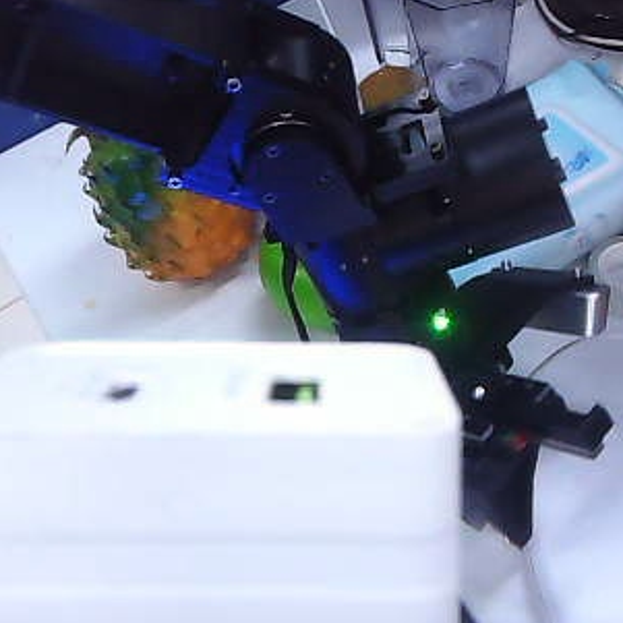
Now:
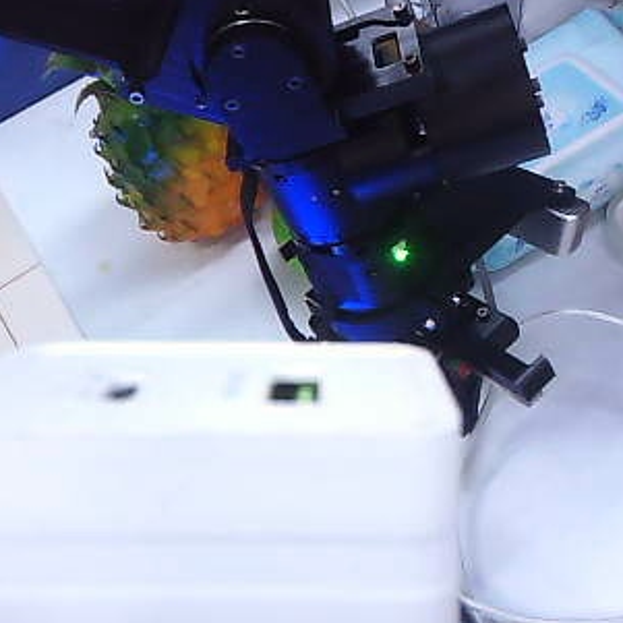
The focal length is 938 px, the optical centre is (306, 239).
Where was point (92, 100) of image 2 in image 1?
[83, 140]
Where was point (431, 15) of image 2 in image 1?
[419, 63]
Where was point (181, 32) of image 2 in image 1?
moved
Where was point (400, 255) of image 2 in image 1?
moved
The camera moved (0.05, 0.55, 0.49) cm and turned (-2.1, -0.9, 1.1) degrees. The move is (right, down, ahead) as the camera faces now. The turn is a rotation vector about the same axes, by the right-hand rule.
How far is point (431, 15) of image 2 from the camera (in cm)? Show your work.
In image 1: (419, 63)
Lens distortion: small
Corrected for the turn = (419, 63) rotated by (2.1, 0.9, -1.1) degrees = (431, 24)
Disparity in y = 24 - 15 = 9 px, too small to triangulate
Depth ≈ 64.6 cm
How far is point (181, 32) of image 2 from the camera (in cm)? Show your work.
In image 1: it moved, so can't triangulate
Depth ≈ 30.1 cm
